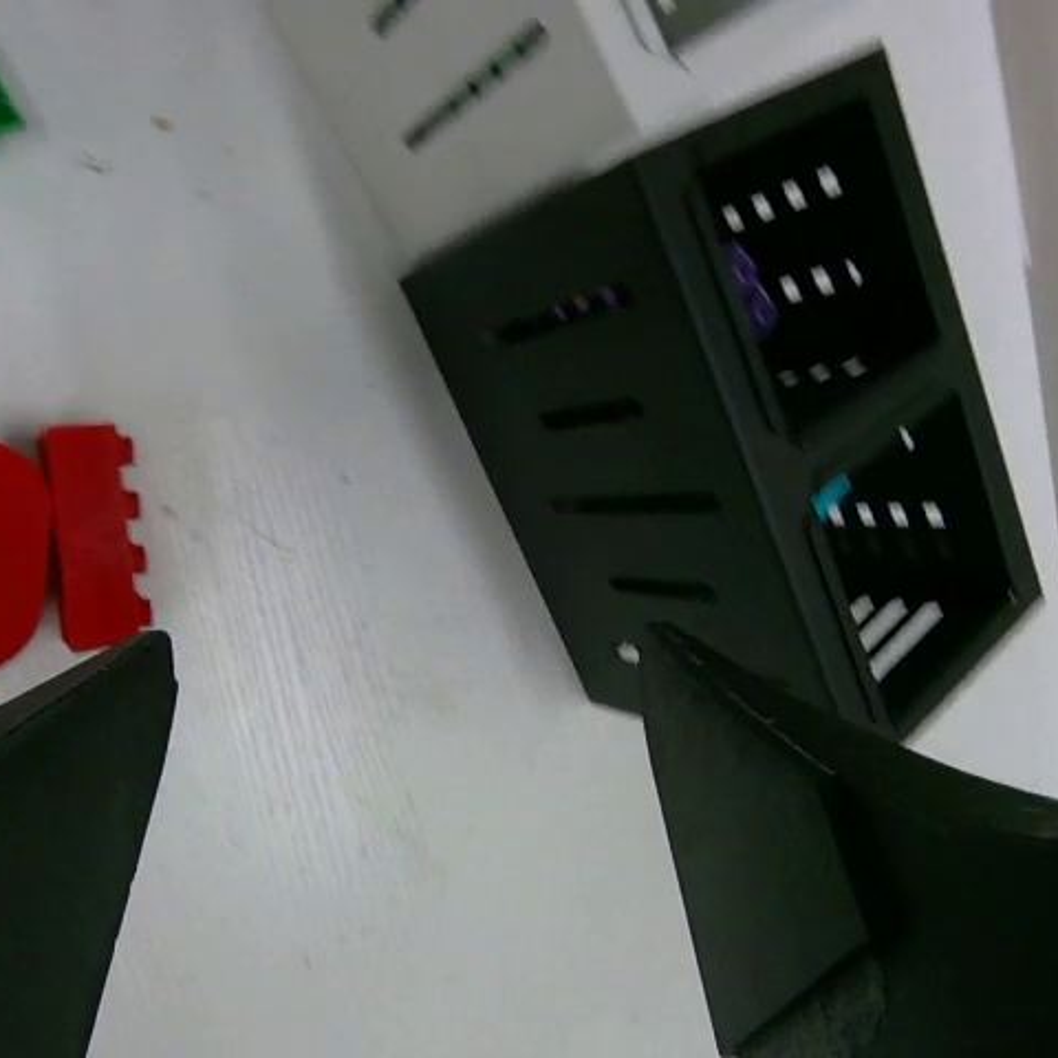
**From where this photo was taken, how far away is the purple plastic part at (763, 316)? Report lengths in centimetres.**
30.0

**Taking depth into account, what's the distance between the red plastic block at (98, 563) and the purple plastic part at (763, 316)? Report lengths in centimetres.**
23.1

